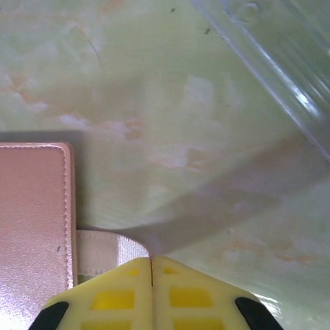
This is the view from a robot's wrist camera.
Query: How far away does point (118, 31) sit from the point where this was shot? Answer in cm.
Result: 11.4 cm.
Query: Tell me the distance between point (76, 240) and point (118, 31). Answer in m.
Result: 0.096 m.
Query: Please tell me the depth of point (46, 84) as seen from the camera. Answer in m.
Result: 0.125 m.
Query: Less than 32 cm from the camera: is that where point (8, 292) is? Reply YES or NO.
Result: YES.
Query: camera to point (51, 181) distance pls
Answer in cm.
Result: 11.8 cm.
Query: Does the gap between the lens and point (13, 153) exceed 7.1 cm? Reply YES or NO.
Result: YES.
